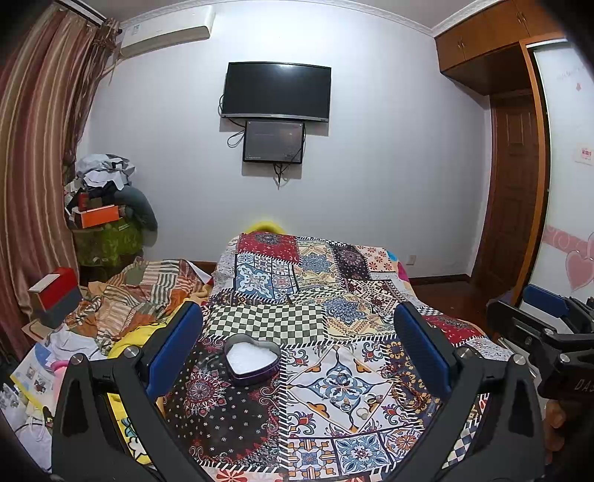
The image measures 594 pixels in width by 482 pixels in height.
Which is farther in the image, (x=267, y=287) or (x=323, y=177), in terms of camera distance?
(x=323, y=177)

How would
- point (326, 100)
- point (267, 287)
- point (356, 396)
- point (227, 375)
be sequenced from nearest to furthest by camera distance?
1. point (356, 396)
2. point (227, 375)
3. point (267, 287)
4. point (326, 100)

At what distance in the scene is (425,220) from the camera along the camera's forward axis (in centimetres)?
175.4

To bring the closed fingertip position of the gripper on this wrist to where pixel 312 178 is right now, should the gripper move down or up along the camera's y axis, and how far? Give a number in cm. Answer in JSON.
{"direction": "up", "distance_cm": 46.0}

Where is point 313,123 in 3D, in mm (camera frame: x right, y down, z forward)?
(105, -807, 1447)

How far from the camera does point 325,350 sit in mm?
389

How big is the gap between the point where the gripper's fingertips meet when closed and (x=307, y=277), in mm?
660

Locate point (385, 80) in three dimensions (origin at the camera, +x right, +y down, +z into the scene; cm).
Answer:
(68.9, -124.3, 137.7)

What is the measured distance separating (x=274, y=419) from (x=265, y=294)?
17.82 inches

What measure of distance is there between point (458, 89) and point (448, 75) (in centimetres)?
17.6

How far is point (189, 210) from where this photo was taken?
153.5 centimetres

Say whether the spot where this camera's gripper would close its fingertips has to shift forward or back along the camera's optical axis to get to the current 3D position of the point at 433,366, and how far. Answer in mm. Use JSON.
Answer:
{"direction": "back", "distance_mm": 64}

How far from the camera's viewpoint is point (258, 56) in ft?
4.109

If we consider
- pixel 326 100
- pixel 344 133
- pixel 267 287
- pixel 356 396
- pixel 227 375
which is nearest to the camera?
pixel 356 396

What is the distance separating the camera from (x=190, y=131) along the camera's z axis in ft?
4.490

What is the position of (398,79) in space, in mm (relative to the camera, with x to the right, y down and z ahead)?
(806, -1283, 1378)

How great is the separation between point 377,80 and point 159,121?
1686mm

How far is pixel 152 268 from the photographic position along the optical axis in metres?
0.969

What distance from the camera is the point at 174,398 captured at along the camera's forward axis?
270 mm

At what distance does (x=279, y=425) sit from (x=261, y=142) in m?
1.470

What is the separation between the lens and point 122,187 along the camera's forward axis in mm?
1166

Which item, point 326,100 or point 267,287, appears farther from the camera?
point 326,100

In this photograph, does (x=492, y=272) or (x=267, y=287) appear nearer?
(x=267, y=287)

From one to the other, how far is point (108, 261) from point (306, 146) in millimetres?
1569

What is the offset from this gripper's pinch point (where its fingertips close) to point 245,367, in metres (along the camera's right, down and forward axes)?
(-0.086, 0.175, 0.192)

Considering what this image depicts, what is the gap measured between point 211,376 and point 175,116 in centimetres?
168.4

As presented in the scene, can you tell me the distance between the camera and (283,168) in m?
1.526
